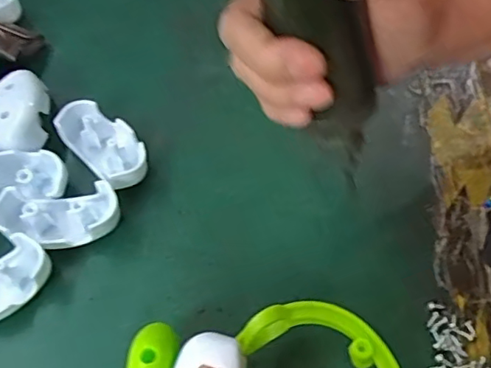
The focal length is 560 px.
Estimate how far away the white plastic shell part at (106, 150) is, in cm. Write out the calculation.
Edge pixels: (66, 104), (142, 180)
Physical size ≈ 6.6 cm
Apparent size = sqrt((142 - 66)^2 + (180 - 104)^2) = 107 px
Distance = focal length * physical size / apparent size = 560 * 6.6 / 107 = 34.5 cm
